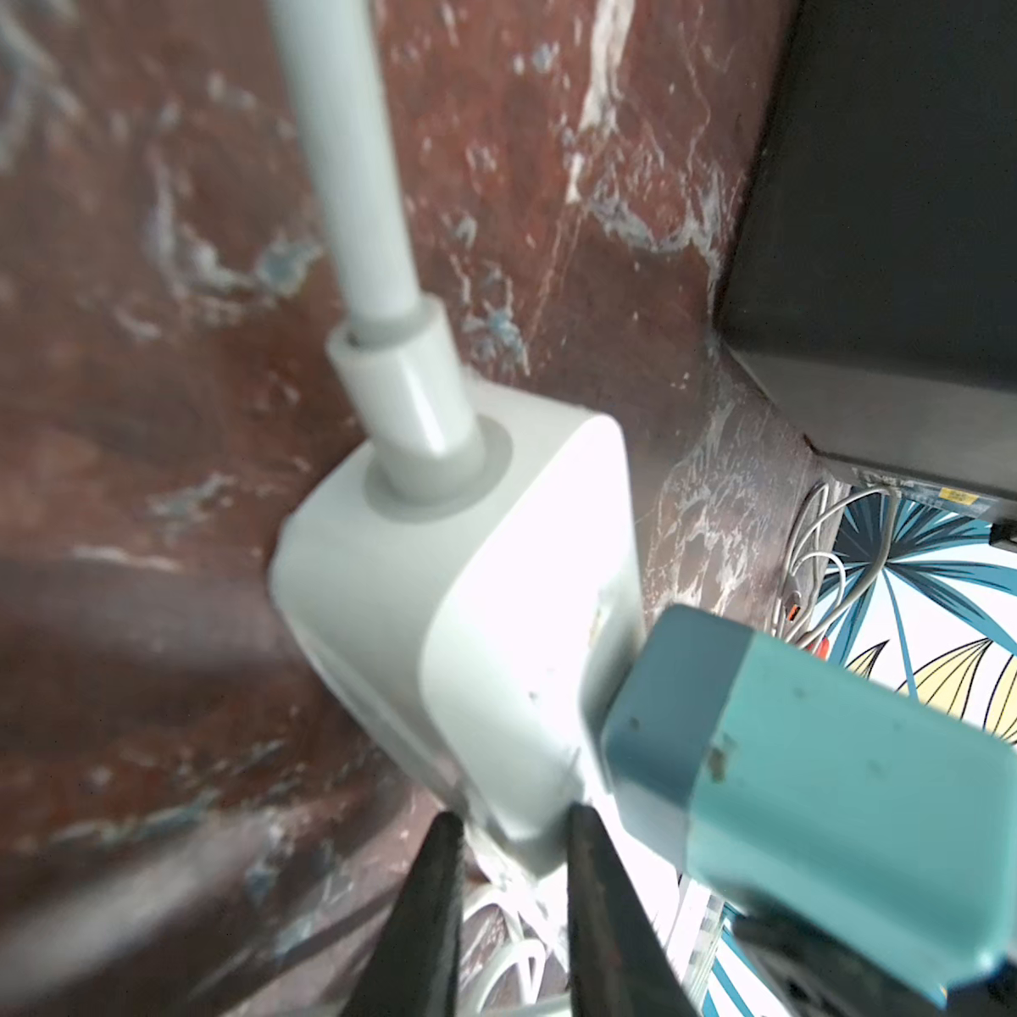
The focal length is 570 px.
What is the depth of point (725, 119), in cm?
13.2
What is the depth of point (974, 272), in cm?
12.0
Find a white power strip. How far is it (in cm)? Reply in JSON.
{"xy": [474, 615], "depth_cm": 5.8}
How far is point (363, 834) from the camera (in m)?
0.093
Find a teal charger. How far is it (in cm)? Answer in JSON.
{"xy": [817, 792], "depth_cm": 6.9}
